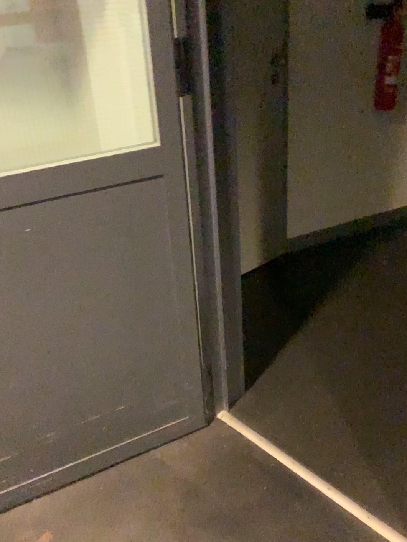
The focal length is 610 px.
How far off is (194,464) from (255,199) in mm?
1500

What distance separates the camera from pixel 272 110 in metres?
2.93

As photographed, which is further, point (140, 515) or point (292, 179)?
point (292, 179)

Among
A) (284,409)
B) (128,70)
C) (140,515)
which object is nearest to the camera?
(128,70)

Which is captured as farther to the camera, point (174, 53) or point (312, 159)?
point (312, 159)

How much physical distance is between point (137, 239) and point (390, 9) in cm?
209

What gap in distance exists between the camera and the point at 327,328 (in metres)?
2.67

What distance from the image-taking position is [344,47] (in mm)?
3003

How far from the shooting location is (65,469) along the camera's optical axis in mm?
1944

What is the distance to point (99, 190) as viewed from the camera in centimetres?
163

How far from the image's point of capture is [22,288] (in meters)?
1.63

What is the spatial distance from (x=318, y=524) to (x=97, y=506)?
68 centimetres

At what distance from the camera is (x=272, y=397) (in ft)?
7.49

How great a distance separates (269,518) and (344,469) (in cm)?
31

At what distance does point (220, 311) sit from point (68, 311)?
568 millimetres

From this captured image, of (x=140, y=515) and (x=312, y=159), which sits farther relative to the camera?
(x=312, y=159)

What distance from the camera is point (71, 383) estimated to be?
182 centimetres

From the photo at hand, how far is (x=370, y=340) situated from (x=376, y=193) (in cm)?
124

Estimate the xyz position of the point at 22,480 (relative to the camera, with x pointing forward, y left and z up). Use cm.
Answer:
(188, 56, -65)

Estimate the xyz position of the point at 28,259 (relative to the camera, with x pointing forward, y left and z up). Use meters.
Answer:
(1.61, 0.46, 0.03)

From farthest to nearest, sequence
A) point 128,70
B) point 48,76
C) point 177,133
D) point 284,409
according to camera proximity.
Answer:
1. point 284,409
2. point 177,133
3. point 128,70
4. point 48,76

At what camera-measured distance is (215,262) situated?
198 centimetres

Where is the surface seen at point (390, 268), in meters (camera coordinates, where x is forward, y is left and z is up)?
(3.10, -0.95, 0.01)
